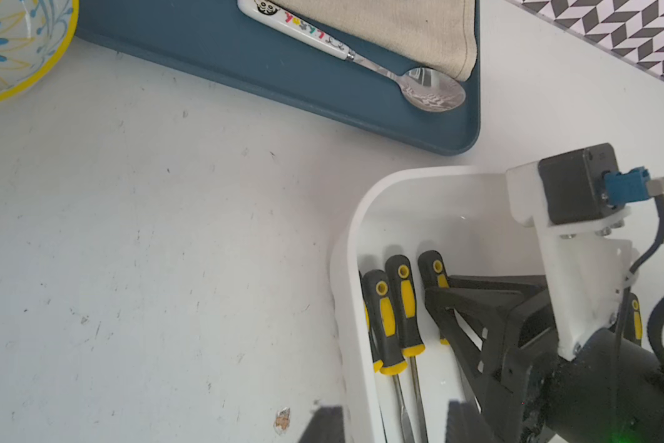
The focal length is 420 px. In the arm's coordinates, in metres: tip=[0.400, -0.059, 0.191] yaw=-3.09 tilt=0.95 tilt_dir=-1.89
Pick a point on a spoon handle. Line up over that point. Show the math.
Spoon handle: at (299, 24)
Where the gripper would land: (225, 376)
Gap right in the image ≈ 0.023 m
Gap up in the image ≈ 0.233 m
Image right, in the arm's axes = (cos(yaw), sin(yaw)) = (cos(-3.09), sin(-3.09)) = (-0.999, -0.052)
Image up, in the arm's axes = (-sin(yaw), cos(yaw)) = (0.052, -0.999)
Move = gap right × image right + gap up × image up = 0.023 × (-0.999, -0.052) + 0.233 × (0.052, -0.999) = (-0.011, -0.234) m
New position = tip + move = (0.400, -0.059) + (-0.011, -0.234) = (0.389, -0.293) m
Distance to move = √((-0.011)² + (-0.234)²) = 0.234 m
Lined up to begin with (within 0.02 m)? 0.234 ≥ 0.02, so no
